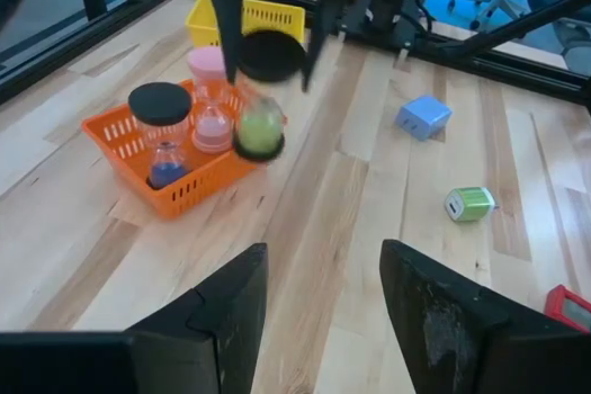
Q: To nest the pink cap located at (206,62) onto the small blue block located at (423,114), which horizontal direction must the pink cap located at (206,62) move as the camera sees it: right or left?
[A] left
[B] right
A: B
Q: Would a person facing the camera see the small blue block located at (423,114) to the right of the pink cap located at (206,62)?
[A] yes
[B] no
A: B
